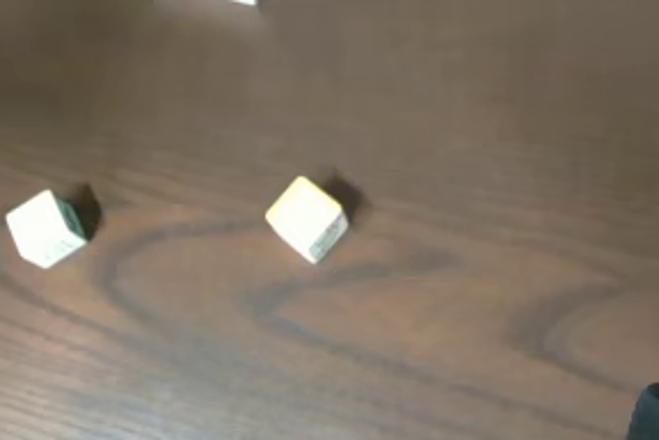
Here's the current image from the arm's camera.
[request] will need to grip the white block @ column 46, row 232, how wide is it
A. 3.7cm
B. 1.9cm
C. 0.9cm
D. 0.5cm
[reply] A
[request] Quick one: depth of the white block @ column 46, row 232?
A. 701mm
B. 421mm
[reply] B
